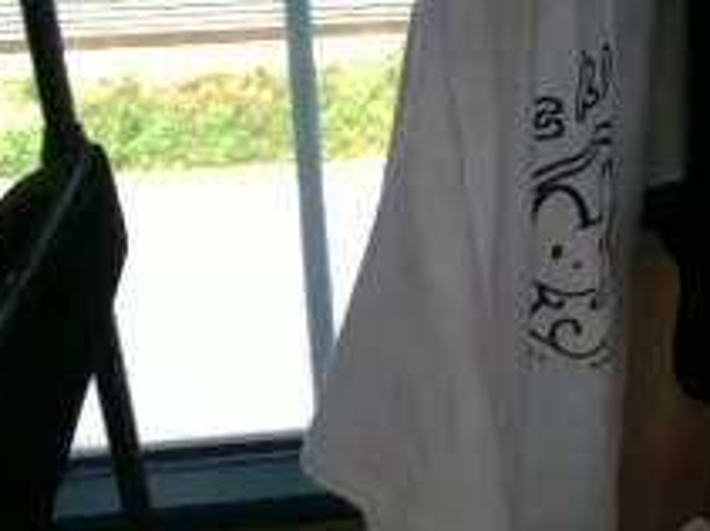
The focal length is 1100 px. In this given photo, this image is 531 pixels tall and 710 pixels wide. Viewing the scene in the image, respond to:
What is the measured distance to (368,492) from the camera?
567 millimetres

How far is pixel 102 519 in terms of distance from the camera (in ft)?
5.122

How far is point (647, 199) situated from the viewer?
0.773 m

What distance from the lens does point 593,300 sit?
75.2 centimetres

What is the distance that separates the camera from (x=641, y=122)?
725 millimetres

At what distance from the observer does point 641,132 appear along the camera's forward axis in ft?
2.393

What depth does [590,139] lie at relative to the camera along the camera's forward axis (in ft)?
2.188
